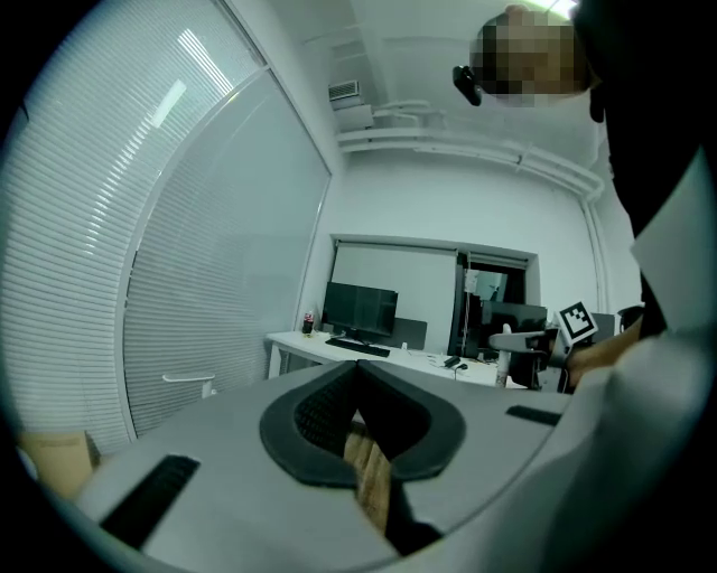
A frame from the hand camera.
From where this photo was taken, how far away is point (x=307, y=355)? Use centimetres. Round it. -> 93 cm.
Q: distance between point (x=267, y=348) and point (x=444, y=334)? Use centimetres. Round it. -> 150 cm.
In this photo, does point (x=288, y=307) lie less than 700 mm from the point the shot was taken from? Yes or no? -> No.
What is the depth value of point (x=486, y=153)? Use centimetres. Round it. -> 121 cm.
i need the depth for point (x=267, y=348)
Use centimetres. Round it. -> 108 cm.
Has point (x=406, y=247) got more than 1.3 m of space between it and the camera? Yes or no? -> Yes.
